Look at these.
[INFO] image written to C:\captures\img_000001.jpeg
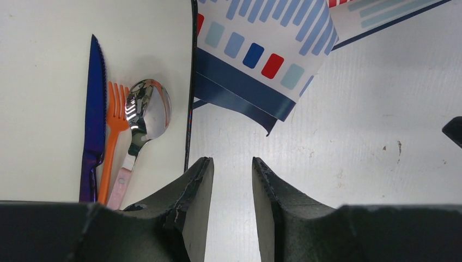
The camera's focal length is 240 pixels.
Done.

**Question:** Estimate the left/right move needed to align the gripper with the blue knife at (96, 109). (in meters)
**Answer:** 0.126 to the left

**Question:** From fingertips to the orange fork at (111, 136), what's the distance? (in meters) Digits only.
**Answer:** 0.135

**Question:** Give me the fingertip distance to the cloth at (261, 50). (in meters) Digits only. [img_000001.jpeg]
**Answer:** 0.102

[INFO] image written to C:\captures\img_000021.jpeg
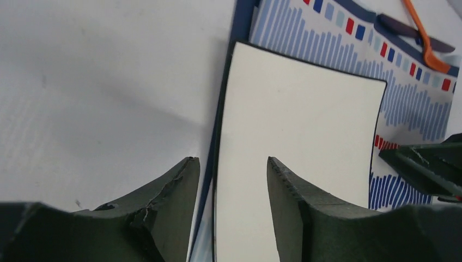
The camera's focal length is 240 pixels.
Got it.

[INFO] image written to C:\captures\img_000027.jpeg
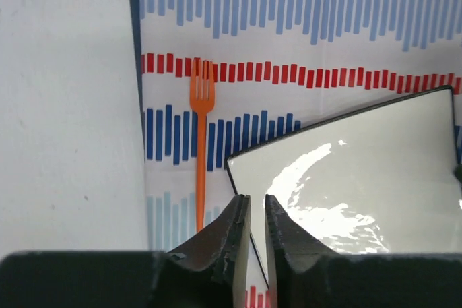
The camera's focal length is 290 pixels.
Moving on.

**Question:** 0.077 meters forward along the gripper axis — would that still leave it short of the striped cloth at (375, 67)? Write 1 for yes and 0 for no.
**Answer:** 1

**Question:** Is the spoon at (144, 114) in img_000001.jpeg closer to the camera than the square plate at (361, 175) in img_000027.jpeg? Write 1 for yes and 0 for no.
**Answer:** 1

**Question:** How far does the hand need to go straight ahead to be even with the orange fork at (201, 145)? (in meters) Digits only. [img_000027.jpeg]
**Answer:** 0.121

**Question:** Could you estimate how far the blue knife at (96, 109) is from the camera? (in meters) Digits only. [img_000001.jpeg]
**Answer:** 0.217

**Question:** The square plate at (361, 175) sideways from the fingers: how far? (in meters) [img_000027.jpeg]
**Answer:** 0.110 to the right

